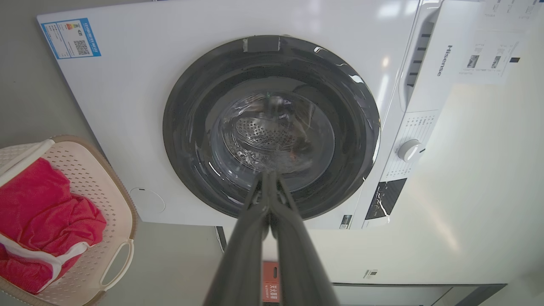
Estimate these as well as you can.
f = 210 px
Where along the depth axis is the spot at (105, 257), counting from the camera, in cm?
45.6 cm

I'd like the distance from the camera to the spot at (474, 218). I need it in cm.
105.6 cm

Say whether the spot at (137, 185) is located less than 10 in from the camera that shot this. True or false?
False

